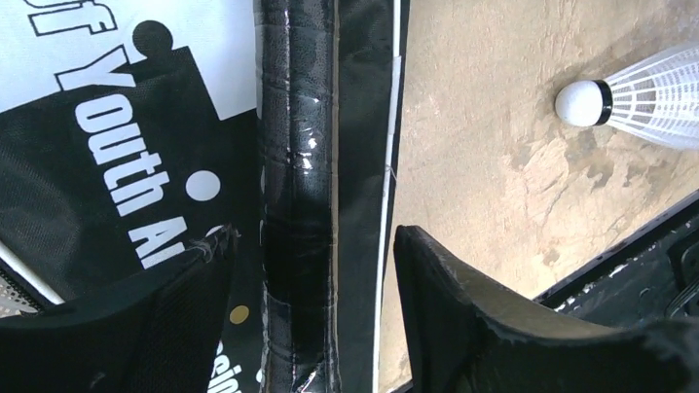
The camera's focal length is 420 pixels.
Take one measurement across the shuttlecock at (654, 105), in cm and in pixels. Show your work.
True span ≈ 5.2 cm
Opposite edges: (639, 62), (668, 146)
Span in pixels = √((668 − 639)² + (146 − 62)²) = 89 px
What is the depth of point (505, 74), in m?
0.235
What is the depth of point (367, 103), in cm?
16.3
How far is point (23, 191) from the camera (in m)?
0.122
